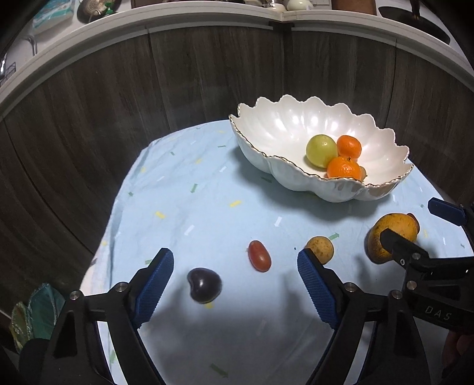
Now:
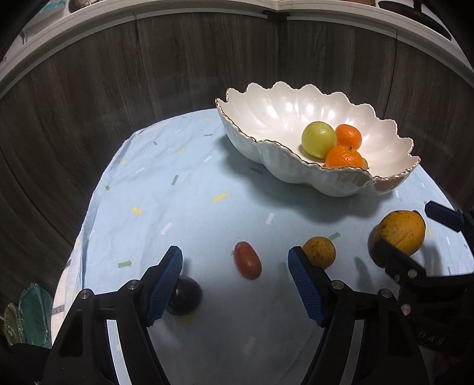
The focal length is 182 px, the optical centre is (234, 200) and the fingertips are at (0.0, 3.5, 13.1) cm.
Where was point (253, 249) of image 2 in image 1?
[264, 246]
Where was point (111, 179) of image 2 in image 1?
[133, 186]
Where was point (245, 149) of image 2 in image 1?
[256, 161]
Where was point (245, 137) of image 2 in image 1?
[257, 152]
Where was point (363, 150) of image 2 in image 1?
[363, 158]
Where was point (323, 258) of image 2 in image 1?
[322, 253]
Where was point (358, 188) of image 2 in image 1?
[352, 195]
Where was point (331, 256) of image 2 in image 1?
[330, 252]
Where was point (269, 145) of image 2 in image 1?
[277, 160]
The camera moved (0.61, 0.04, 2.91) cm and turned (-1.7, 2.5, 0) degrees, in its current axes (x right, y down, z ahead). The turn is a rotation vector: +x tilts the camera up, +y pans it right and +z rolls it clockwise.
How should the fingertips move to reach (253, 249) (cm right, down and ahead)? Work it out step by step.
Match in image 1: (264, 246)
Lens distortion: small
Corrected for the turn = (264, 246) rotated by (1.7, -2.5, 0) degrees = (256, 240)
Parallax in y = 240 − 249 = -9 px, too small to triangulate
Estimated depth ≈ 13.9 cm
Right of the camera = (x − centre x) × depth ÷ focal length = (253 − 234) × 13.9 ÷ 182 = 1.5 cm
Down from the camera = (y − centre y) × depth ÷ focal length = (249 − 200) × 13.9 ÷ 182 = 3.7 cm
From the fingertips = (right, down, depth) − fingertips = (1.5, 3.7, 13.9) − (0.0, 3.5, 13.1) = (1.5, 0.2, 0.8) cm
If I closed now, would that point be between the fingertips? maybe
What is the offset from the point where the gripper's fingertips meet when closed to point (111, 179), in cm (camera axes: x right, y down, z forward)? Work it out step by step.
Match in image 1: (133, 186)
Lens distortion: too large to triangulate
Estimated depth ≈ 21.1 cm
Right of the camera ≈ -17.2 cm
Down from the camera ≈ -3.0 cm
From the fingertips = (right, down, depth) − fingertips = (-17.2, -3.0, 21.1) − (0.0, 3.5, 13.1) = (-17.2, -6.5, 8.0) cm
If I closed now, would that point be between the fingertips? no
